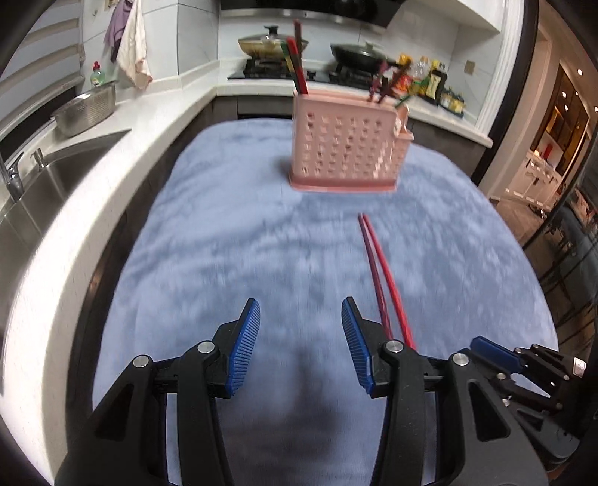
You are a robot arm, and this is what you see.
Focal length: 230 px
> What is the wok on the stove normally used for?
Cooking or frying food
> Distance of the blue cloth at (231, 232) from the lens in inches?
about 10.7 inches
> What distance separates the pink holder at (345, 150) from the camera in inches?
about 11.9 inches
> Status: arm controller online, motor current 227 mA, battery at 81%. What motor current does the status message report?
227 mA
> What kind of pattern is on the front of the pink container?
It has rows of small holes across its front.
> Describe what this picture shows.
A robot's black and blue grippers reach over a blue cloth in a kitchen, where a pair of red sticks lies in front of a pink basket holding more sticks.
